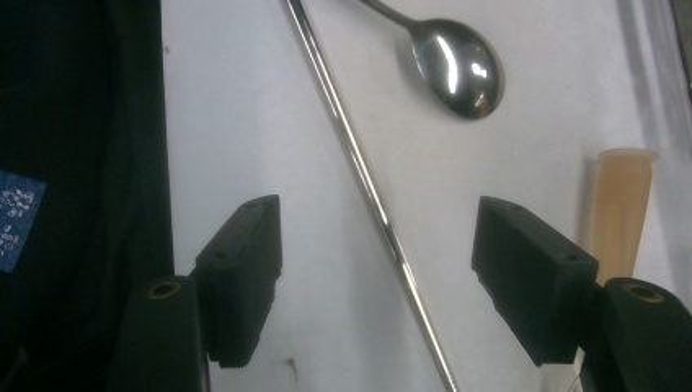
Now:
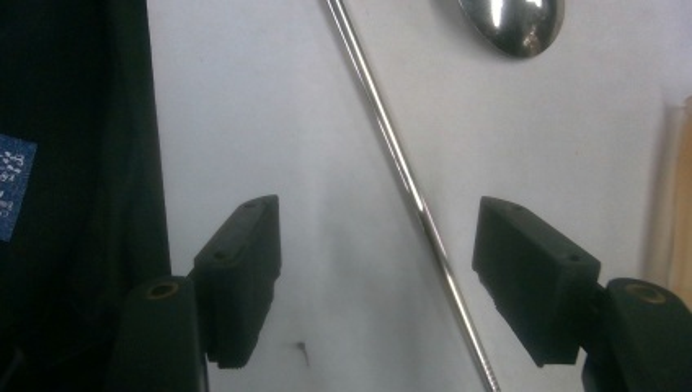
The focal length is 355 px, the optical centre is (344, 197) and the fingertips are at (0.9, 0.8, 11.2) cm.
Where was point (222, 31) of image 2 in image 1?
[227, 92]
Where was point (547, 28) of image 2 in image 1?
[493, 94]
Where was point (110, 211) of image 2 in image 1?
[107, 242]
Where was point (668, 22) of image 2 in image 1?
[582, 94]
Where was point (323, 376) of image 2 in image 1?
[310, 389]
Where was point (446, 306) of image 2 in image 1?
[414, 322]
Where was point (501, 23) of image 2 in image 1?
[456, 91]
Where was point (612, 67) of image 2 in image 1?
[544, 128]
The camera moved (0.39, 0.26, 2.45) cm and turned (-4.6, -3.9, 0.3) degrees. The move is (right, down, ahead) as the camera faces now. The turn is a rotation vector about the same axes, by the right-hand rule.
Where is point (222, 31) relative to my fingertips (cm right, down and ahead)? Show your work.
In image 1: (227, 92)
Lens distortion: small
Corrected for the turn = (227, 92) rotated by (4.6, 3.9, -0.3) degrees = (250, 63)
Shift in y = 63 - 31 = 32 px
Pixels from centre = 63 - 197 = -134 px
Depth = (focal length * move down - pixels from centre * move ahead) / shift = (355 * 0.26 - (-134) * 2.45) / 32 = (92.3 - (-328.3)) / 32 = 420.6 / 32 = 13.1 cm
Right of the camera = (x - centre x) * depth / focal length = (222 - 344) * 13.1 / 355 = -4.5 cm
Down from the camera = (y - centre y) * depth / focal length = (31 - 197) * 13.1 / 355 = -6.1 cm
Offset = (right, down, depth) - fingertips = (-4.5, -6.1, 13.1) - (0.9, 0.8, 11.2) = (-5.4, -6.9, 1.9) cm
Between the fingers? no
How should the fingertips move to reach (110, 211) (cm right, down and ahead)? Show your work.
In image 1: (107, 242)
Lens distortion: small
Corrected for the turn = (107, 242) rotated by (4.6, 3.9, -0.3) degrees = (142, 213)
Shift in x = 142 - 110 = 32 px
Pixels from centre = 142 - 344 = -202 px
Depth = (focal length * move right - pixels from centre * move ahead) / shift = (355 * 0.39 - (-202) * 2.45) / 32 = (138.45 - (-494.9)) / 32 = 633.35 / 32 = 19.8 cm
Right of the camera = (x - centre x) * depth / focal length = (110 - 344) * 19.8 / 355 = -13.1 cm
Down from the camera = (y - centre y) * depth / focal length = (211 - 197) * 19.8 / 355 = 0.8 cm
Offset = (right, down, depth) - fingertips = (-13.1, 0.8, 19.8) - (0.9, 0.8, 11.2) = (-14.0, 0.0, 8.6) cm
Between the fingers? no
